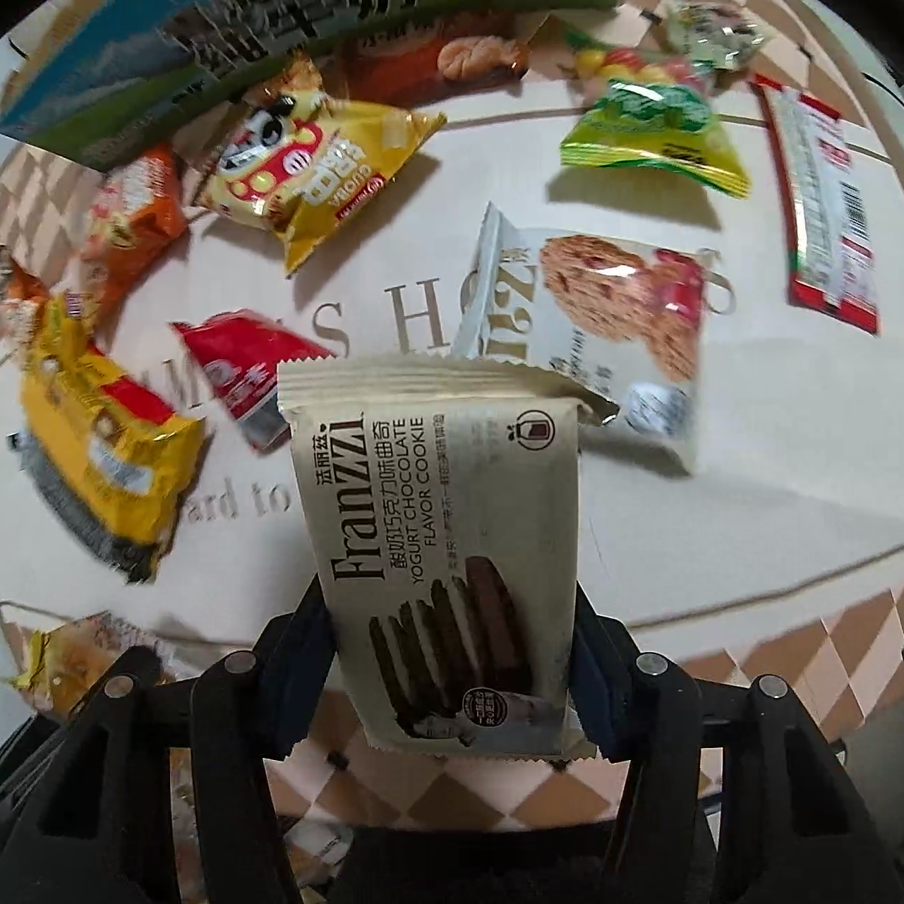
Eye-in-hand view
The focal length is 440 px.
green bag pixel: <660, 135>
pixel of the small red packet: <243, 382>
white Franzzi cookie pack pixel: <596, 326>
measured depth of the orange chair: no orange chair in this image
